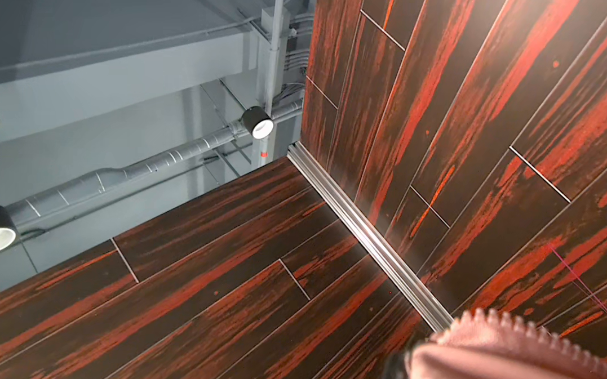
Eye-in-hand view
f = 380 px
Find the depth of the surface at (93, 55).
1. 763.2 cm 2. 223.4 cm 3. 506.7 cm 4. 336.5 cm
Answer: 2.
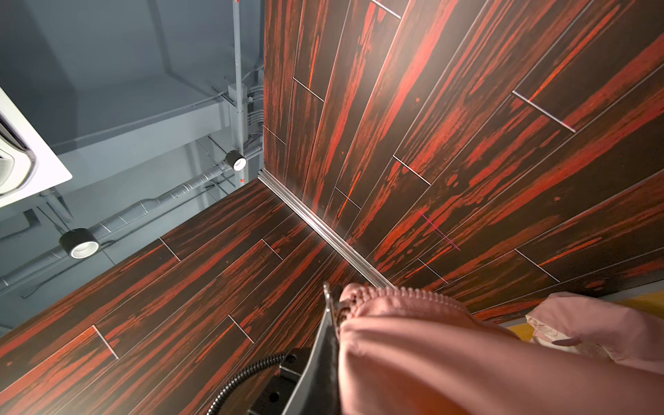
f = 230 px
Find the depth of the surface at (583, 128).
1. 35.8 cm 2. 16.4 cm 3. 78.0 cm
Answer: 1.
